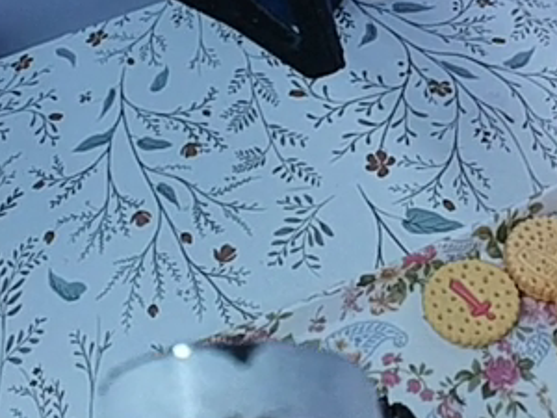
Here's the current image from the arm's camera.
Compute the norm of the vector from the spot at (322, 190) to the spot at (353, 99).
(A) 8 centimeters (B) 2 centimeters (C) 4 centimeters
A
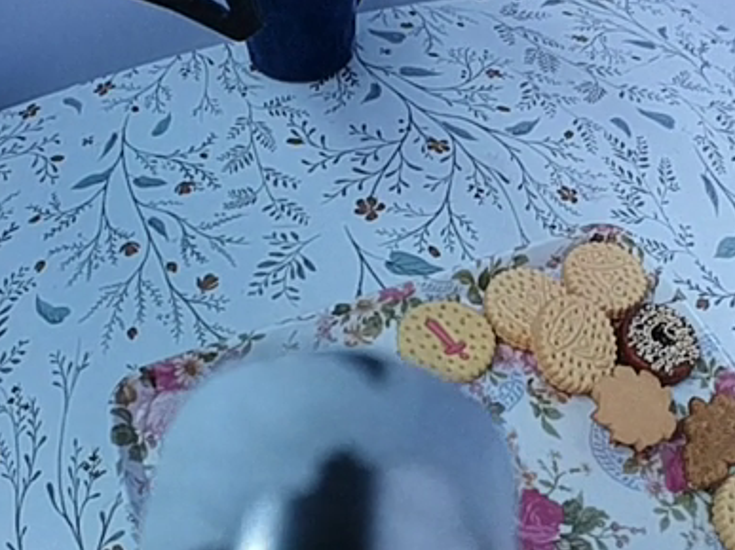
Compute the norm of the vector from the spot at (663, 437) to the spot at (661, 327).
(A) 9 centimeters (B) 4 centimeters (C) 6 centimeters
C
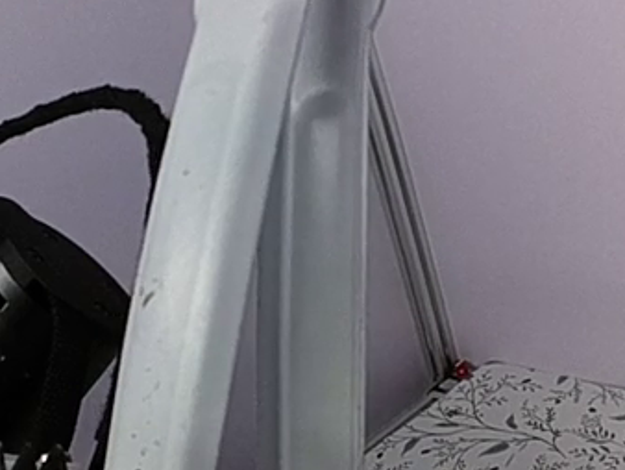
Compute the norm of the vector from the spot at (335, 39) to the spot at (583, 243).
(A) 56 centimeters (B) 84 centimeters (C) 38 centimeters (D) 125 centimeters
A
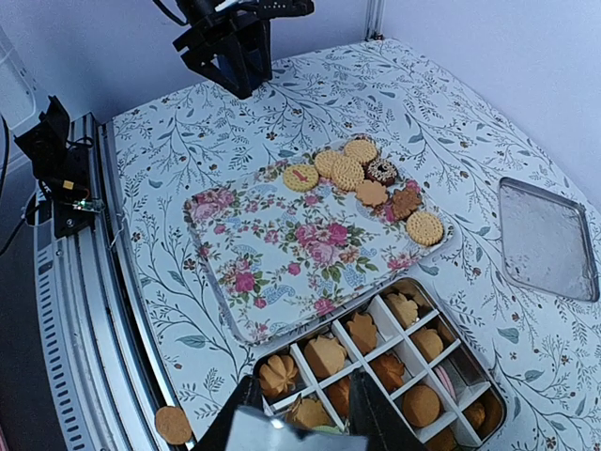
Compute the norm of the vector from the spot at (311, 59) to the spot at (396, 118).
(A) 25 centimeters (B) 48 centimeters
A
